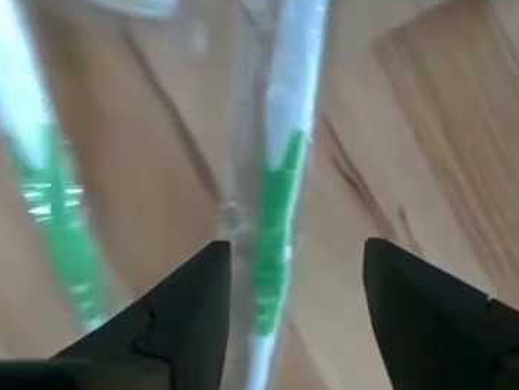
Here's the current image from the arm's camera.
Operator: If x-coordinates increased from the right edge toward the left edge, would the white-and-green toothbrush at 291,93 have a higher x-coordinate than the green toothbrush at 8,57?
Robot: no
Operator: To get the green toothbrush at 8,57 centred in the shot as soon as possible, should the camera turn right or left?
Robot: left
